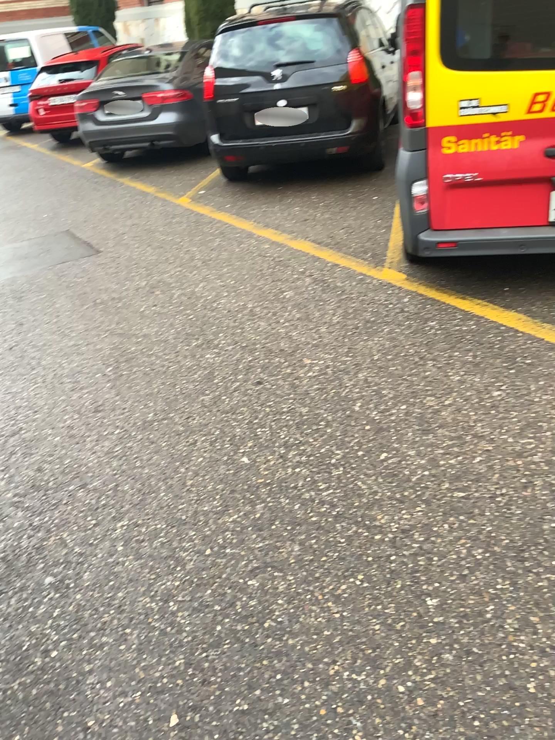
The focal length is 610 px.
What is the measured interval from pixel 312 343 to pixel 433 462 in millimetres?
1136

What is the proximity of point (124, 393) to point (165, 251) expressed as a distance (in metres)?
2.16

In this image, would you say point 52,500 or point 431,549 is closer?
point 431,549

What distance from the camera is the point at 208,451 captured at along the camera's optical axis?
2.53 m

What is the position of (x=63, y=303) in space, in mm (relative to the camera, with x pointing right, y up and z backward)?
(-1440, 396, -4156)

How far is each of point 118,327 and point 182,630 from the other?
2297 millimetres

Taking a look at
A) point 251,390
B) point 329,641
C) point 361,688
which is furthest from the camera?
point 251,390

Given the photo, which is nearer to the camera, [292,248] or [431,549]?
[431,549]

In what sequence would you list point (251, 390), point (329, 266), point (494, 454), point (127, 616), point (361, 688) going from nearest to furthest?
point (361, 688)
point (127, 616)
point (494, 454)
point (251, 390)
point (329, 266)

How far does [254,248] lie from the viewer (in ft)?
15.5

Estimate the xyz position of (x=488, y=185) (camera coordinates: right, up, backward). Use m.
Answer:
(1.11, 0.93, -3.21)

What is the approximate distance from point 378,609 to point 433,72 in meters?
2.52

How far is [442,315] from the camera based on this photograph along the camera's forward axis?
337cm

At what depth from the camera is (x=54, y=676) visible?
171 cm

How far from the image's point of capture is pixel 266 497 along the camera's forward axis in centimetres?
225

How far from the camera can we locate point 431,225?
3.33 meters

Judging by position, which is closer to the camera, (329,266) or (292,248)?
(329,266)

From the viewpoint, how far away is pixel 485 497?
6.93 feet

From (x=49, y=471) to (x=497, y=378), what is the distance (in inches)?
78.2

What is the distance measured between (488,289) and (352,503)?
77.6 inches

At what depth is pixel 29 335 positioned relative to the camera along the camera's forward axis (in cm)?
378

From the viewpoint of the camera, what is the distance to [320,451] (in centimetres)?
245

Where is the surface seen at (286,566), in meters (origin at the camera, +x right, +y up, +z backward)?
(0.03, -0.65, -1.95)
